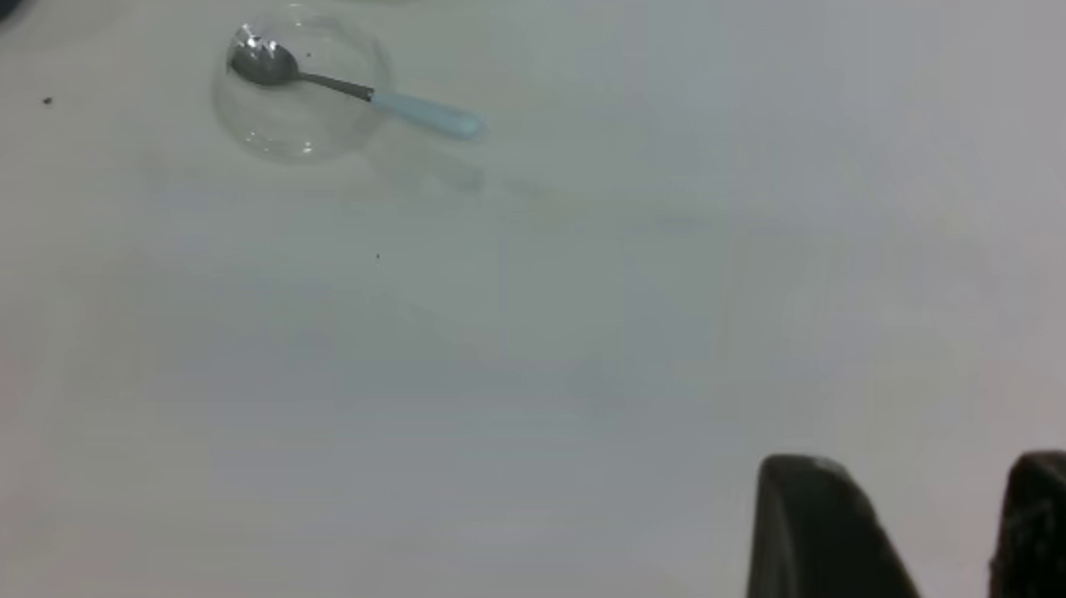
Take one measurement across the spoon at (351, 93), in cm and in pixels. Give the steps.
Actual size ≈ 12.5 cm
Edge pixels: (233, 48), (465, 138)
Apparent size = √((465 − 233)² + (138 − 48)²) = 249 px
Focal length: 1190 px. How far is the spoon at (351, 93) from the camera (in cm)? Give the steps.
Depth = focal length × actual size / apparent size = 1190 × 12.5 / 249 = 59.7 cm
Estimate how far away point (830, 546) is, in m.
0.10
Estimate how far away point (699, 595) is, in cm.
45.6
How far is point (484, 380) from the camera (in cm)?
50.2
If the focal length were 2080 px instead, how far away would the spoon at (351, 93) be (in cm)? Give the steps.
Depth = focal length × actual size / apparent size = 2080 × 12.5 / 249 = 104.4 cm
